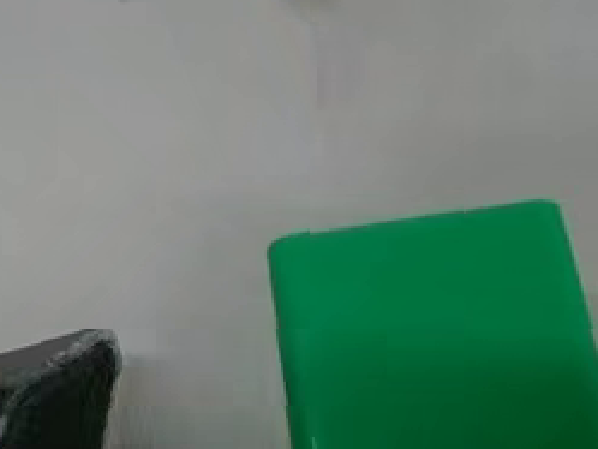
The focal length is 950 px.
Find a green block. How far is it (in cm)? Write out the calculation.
Pixel: (450, 411)
Endpoints: (288, 398), (597, 354)
Size in the image = √((597 − 288)² + (398 − 354)²) = 312 px
Actual size ≈ 2.9 cm
Depth = focal length × actual size / size in the image = 950 × 2.9 / 312 = 8.8 cm
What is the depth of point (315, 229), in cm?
11.7
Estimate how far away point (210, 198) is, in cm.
11.9
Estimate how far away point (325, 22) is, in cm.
12.8
